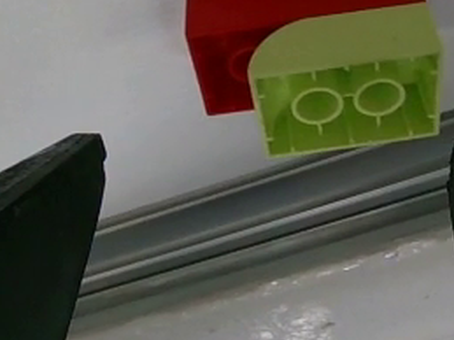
Q: If the red lego at column 232, row 18 stays put and the lime green lego at column 337, row 79 is nudged sideways toward it, is the lime green lego at column 337, row 79 nudged right or left?
A: left
Q: Horizontally in the camera view, the space between the lime green lego at column 337, row 79 and the red lego at column 232, row 18 lies on which side of the red lego at column 232, row 18, right or left?
A: right
Q: If a banner gradually covered the image from the top down, which of the red lego at column 232, row 18 or the lime green lego at column 337, row 79 would be hidden first?
A: the red lego
